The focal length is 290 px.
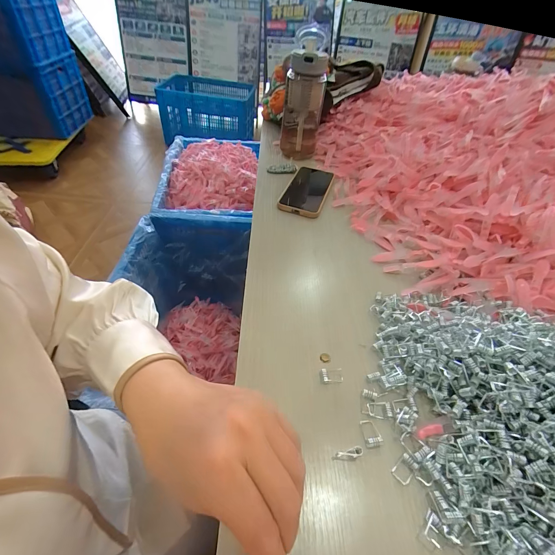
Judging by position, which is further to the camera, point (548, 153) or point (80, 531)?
point (548, 153)

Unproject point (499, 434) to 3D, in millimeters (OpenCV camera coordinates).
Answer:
(185, 131, 243)

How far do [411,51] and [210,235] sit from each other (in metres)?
2.24

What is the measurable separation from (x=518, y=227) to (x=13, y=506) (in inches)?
23.75

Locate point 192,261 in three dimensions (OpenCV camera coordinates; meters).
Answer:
(-0.319, -0.060, 1.090)

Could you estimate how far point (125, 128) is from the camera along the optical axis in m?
2.39

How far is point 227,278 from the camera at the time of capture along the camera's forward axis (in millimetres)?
1067

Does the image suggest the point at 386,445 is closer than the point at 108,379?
No

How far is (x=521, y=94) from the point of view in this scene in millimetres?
614

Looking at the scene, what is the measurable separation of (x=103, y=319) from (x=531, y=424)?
1.272 ft

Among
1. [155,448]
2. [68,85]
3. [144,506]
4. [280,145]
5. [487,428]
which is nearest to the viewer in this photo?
[155,448]

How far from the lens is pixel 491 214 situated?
435 mm

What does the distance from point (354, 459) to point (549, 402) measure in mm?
171

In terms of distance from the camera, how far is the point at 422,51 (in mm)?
2041

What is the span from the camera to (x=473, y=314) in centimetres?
33.8

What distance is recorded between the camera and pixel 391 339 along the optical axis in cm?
33.2

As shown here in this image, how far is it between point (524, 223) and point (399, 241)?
0.556ft

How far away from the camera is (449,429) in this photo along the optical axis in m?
0.26

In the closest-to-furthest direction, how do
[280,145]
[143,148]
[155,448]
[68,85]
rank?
1. [155,448]
2. [280,145]
3. [68,85]
4. [143,148]

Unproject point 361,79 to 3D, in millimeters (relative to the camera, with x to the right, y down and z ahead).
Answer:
(200, -473, 696)

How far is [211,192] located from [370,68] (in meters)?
0.68

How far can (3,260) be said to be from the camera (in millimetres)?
192

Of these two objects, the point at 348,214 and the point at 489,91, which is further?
the point at 489,91
